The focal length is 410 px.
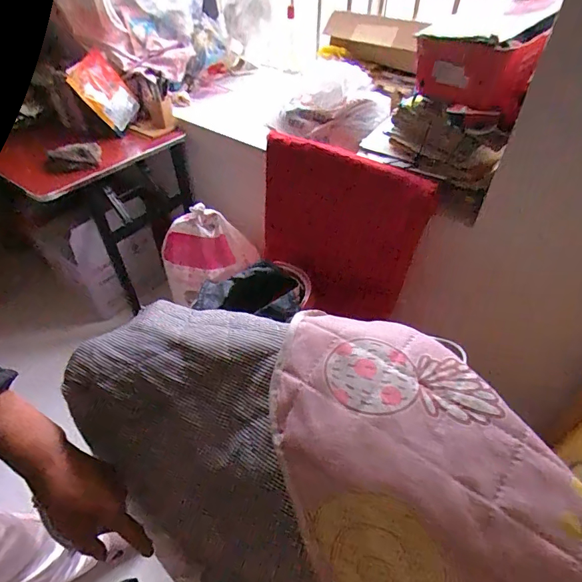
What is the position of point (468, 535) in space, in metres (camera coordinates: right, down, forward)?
(0.118, 0.162, 0.269)

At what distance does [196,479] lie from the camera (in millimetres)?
388

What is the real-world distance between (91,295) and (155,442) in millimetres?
1249

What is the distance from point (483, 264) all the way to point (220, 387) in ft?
2.776

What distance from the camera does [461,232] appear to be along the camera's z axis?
0.960 m

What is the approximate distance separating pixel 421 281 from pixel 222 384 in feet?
2.897

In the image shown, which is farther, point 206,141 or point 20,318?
point 20,318

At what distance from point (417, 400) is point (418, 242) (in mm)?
781

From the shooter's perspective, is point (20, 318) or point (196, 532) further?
point (20, 318)

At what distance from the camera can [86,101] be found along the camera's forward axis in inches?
47.49

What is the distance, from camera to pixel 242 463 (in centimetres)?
35.4

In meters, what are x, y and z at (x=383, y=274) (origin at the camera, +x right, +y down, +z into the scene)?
(0.269, -0.050, 1.187)

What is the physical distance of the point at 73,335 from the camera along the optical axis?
1.499 meters

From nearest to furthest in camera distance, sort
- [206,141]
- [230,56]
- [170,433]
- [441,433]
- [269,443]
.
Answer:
[441,433] < [269,443] < [170,433] < [206,141] < [230,56]

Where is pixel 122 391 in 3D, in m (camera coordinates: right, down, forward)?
(-0.169, 0.101, 0.409)

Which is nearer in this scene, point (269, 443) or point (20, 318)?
point (269, 443)

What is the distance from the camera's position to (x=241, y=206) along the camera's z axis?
132.6 centimetres

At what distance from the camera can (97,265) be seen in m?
1.445

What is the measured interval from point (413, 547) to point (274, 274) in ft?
2.722

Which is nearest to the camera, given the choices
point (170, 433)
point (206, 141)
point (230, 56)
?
point (170, 433)

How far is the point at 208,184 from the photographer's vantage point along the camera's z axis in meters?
1.361

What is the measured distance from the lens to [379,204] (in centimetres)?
100.3

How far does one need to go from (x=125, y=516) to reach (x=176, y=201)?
47.29 inches
